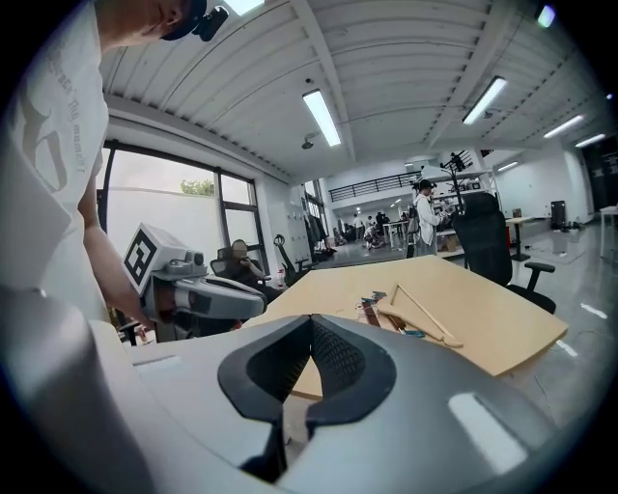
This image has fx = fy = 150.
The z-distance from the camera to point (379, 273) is 2.7 feet.
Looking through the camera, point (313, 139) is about 8.0 feet away.
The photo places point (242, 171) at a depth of 8.5 feet.
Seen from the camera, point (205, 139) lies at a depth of 5.1 feet.
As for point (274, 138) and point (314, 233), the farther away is point (314, 233).
